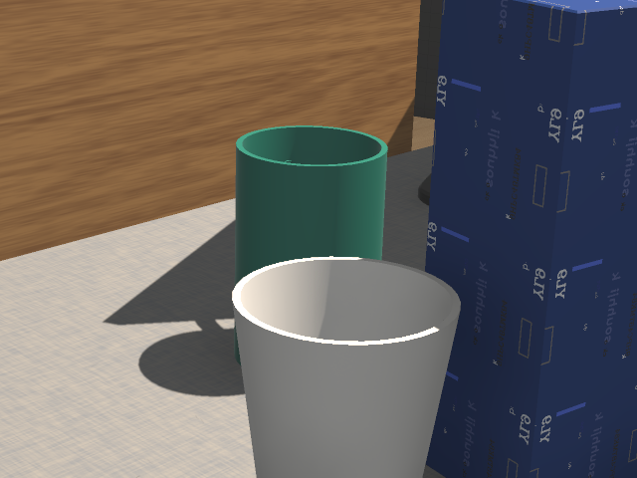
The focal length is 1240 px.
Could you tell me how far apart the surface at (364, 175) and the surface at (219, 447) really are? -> ~5.7 inches.
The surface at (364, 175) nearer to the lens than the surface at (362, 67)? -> Yes.
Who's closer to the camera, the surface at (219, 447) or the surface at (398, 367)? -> The surface at (398, 367).
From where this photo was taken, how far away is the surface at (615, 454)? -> ~20.5 inches.
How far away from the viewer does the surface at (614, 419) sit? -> ~20.2 inches.
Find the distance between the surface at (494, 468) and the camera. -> ~19.9 inches.
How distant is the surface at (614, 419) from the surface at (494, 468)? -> ~2.2 inches.
